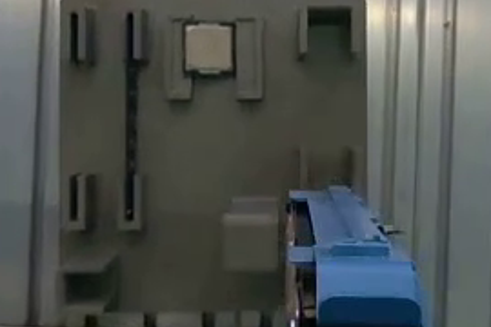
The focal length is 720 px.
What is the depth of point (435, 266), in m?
0.50
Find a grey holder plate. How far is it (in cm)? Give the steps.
Location: (208, 140)
Opposite edges: (59, 160), (366, 160)
Size in the image = 366 - 59 = 307 px
Real size ≈ 20.6 cm
Depth = focal length * real size / size in the image = 720 * 20.6 / 307 = 48.3 cm
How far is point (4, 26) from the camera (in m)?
0.49
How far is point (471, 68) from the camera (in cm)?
50.2
